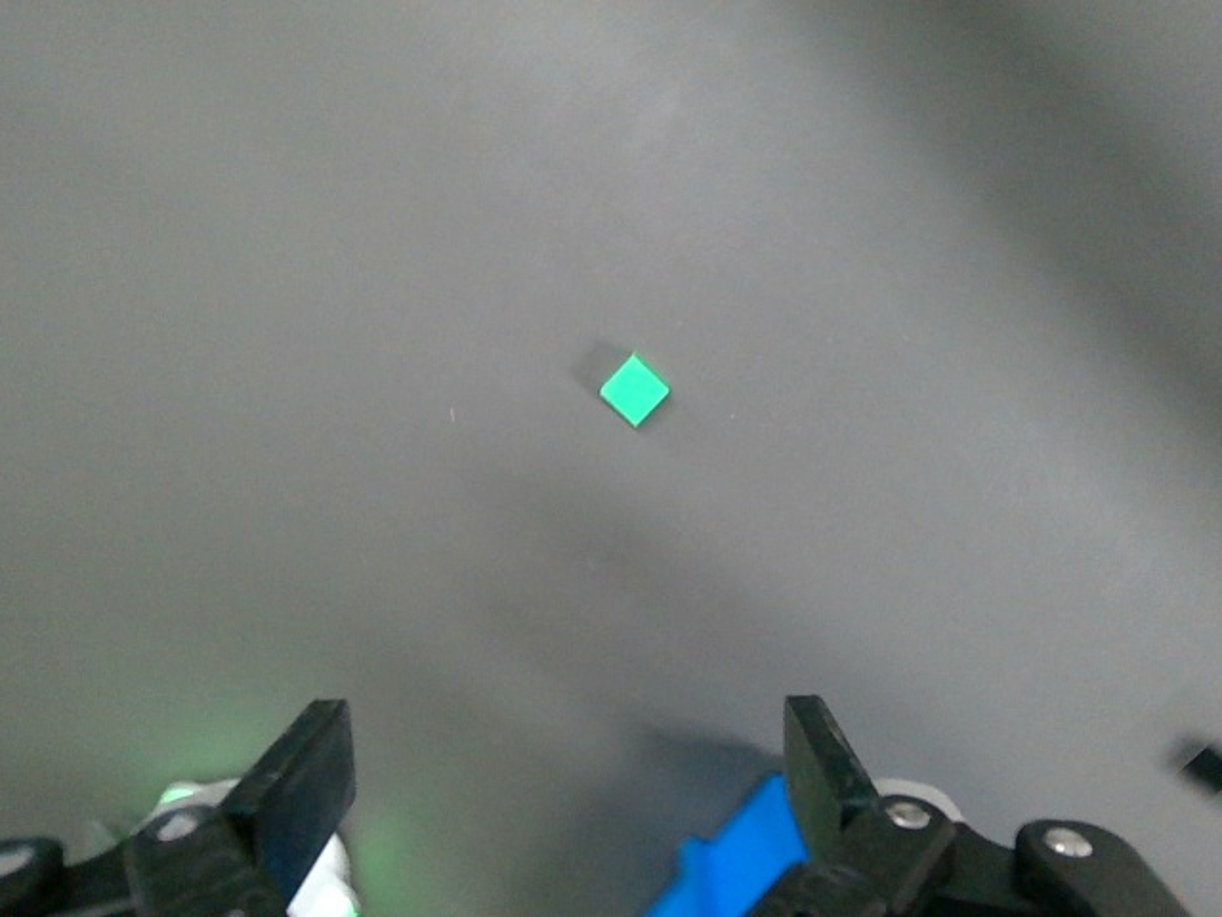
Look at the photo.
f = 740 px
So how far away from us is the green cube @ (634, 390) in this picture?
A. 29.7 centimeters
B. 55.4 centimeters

B.

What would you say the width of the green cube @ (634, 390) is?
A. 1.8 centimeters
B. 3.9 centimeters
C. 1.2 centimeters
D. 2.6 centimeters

B.

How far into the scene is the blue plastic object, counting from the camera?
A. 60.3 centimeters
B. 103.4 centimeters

A.

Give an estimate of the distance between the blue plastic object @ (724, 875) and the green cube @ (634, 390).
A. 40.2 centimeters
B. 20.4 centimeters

A.

